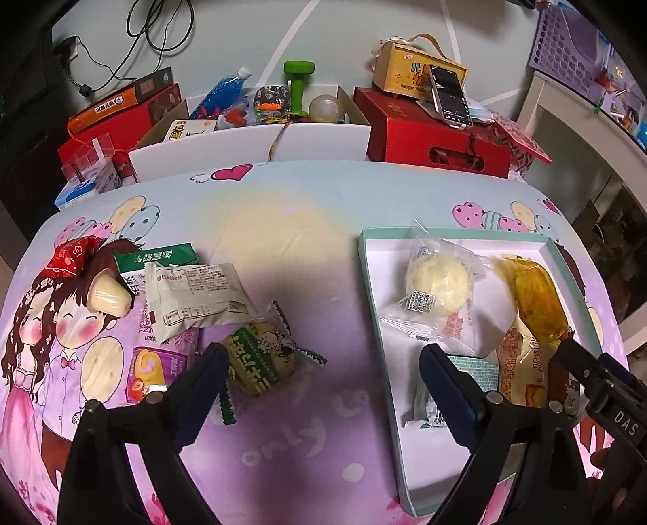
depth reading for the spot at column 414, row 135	374 mm
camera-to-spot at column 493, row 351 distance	163 mm
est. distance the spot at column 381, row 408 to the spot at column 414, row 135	431 mm
